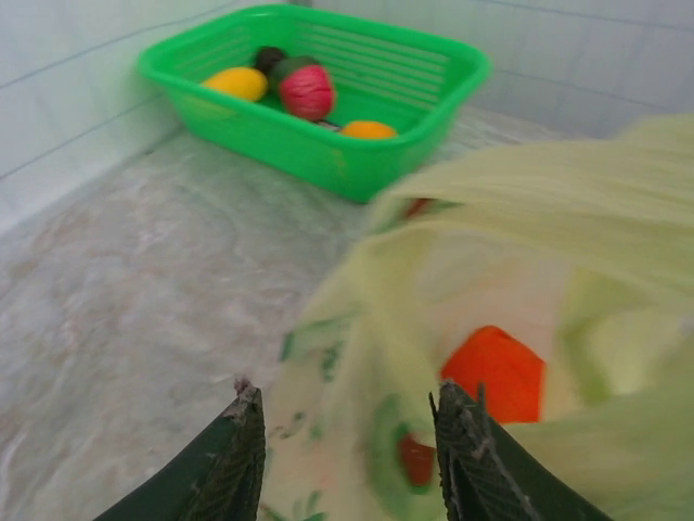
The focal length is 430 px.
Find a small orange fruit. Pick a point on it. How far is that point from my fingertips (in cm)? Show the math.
Where the fingertips would meet: at (351, 409), depth ≈ 9.6 cm
Small orange fruit: at (362, 129), depth ≈ 43.2 cm
Ahead = object depth − fingertip depth = 43.2 − 9.6 = 33.6 cm
Right of the fingertips ≈ 1.6 cm
Down from the fingertips ≈ -16.8 cm
Total distance = √(ahead² + right² + down²) = √(33.6² + 1.6² + (-16.8)²) = 37.6 cm
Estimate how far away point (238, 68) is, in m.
0.57
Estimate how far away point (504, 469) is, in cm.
6.0
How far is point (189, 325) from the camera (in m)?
0.36
